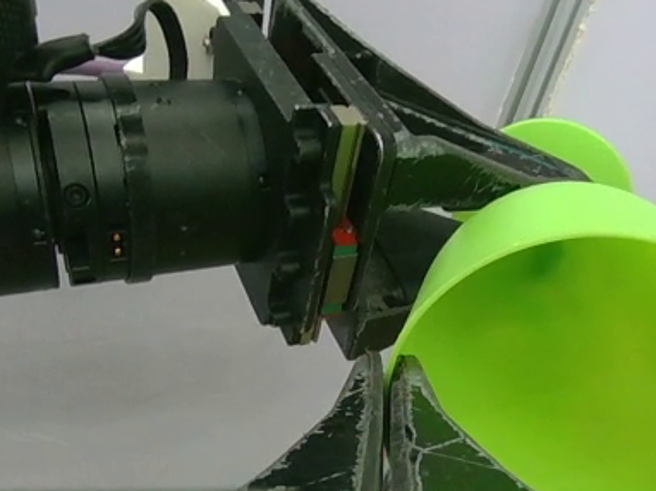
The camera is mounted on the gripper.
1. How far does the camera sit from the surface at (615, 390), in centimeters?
17 cm.
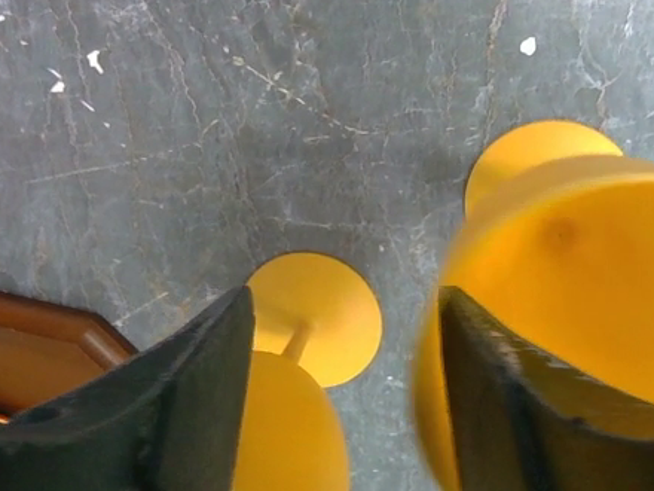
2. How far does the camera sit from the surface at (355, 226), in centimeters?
28 cm.
